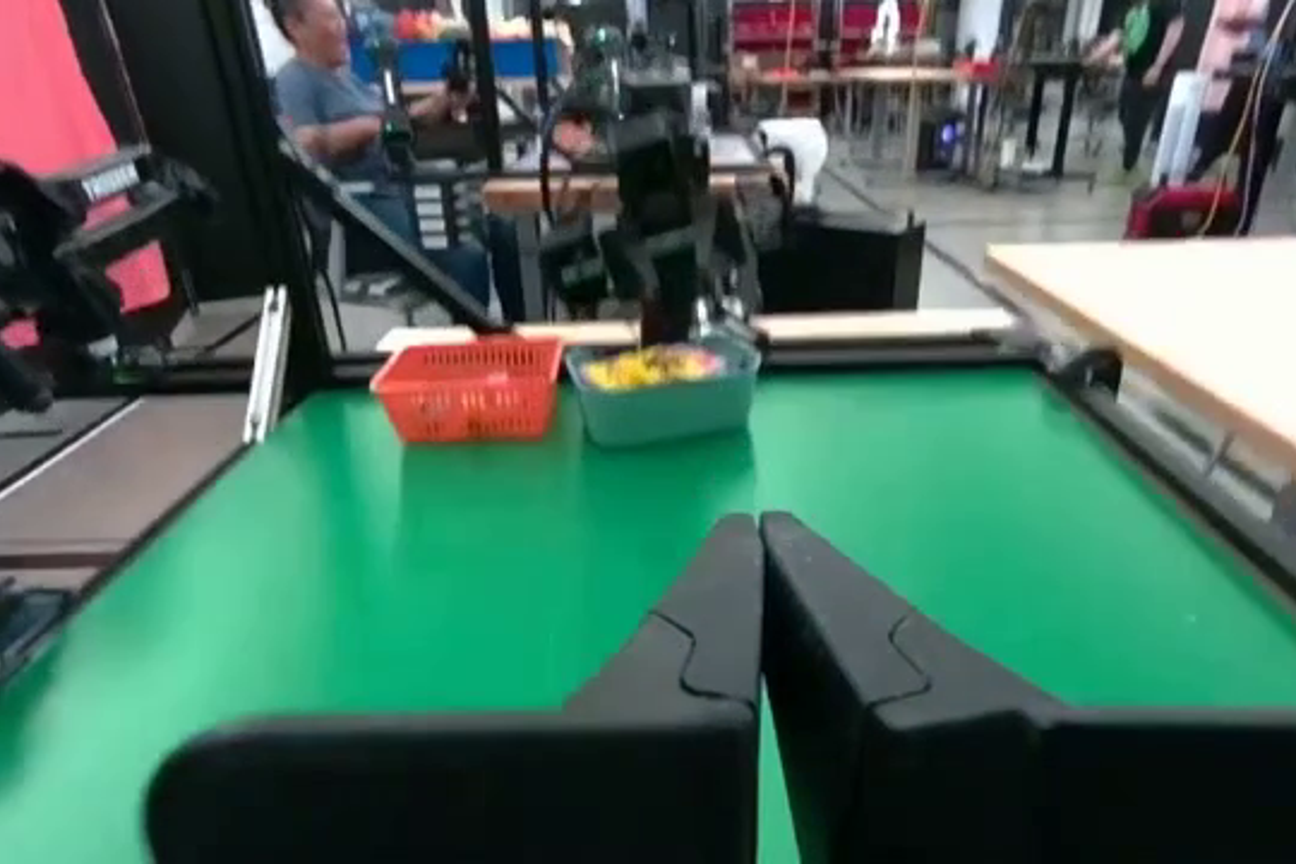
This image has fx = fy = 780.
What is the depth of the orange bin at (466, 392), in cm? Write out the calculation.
True size: about 16.1 cm
Opposite edges: (373, 392), (555, 386)
Size in the image = sqrt((555 - 373)^2 + (392 - 386)^2) = 182 px
Depth = focal length * true size / size in the image = 780 * 16.1 / 182 = 69.0 cm
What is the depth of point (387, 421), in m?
0.76
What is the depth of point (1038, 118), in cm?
476.2
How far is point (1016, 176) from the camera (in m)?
4.95
